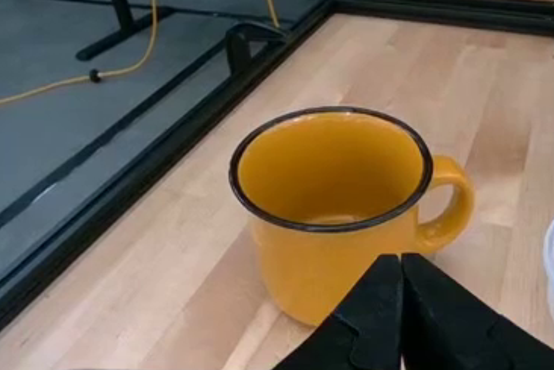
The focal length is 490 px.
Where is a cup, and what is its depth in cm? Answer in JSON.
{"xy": [336, 170], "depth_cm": 32.4}
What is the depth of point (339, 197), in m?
0.34
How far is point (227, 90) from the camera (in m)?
0.51
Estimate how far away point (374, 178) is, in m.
0.32
